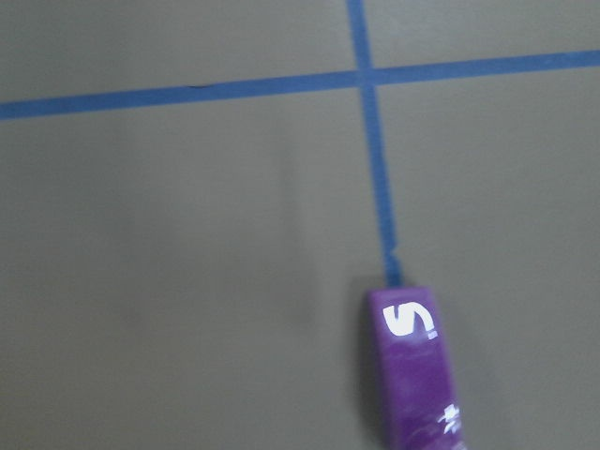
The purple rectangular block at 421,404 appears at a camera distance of 21.5 centimetres.
